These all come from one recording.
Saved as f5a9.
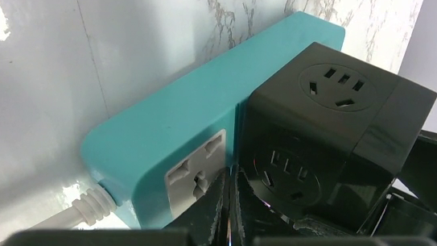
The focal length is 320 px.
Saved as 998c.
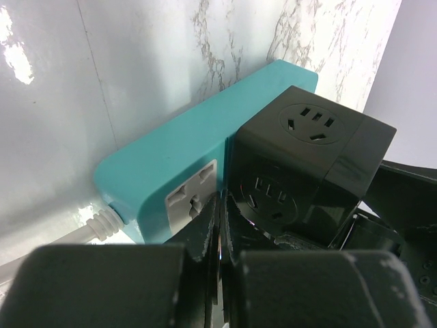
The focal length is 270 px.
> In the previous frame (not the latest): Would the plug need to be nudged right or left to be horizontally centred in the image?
Left
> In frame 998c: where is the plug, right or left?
Right
